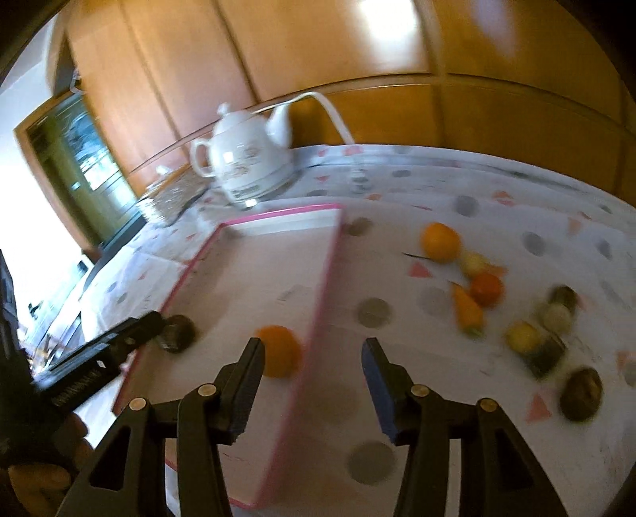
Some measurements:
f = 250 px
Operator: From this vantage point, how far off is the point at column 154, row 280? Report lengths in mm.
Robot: 364 millimeters
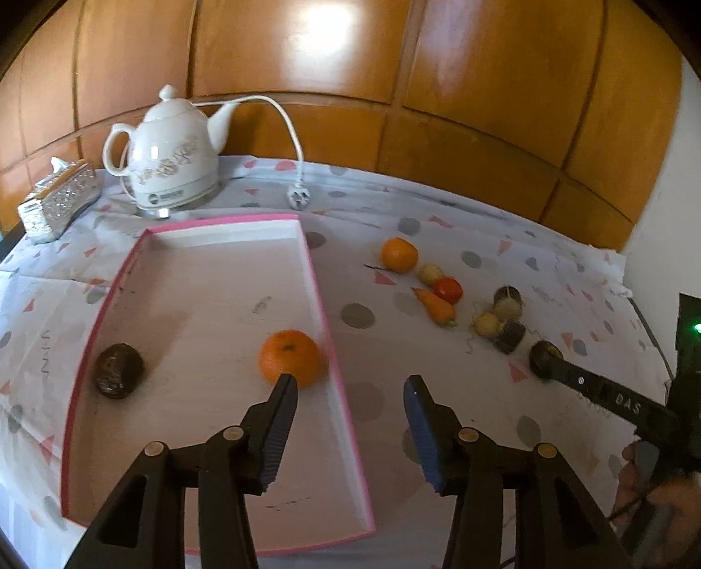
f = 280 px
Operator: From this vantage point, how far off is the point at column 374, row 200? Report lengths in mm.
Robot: 434 millimeters
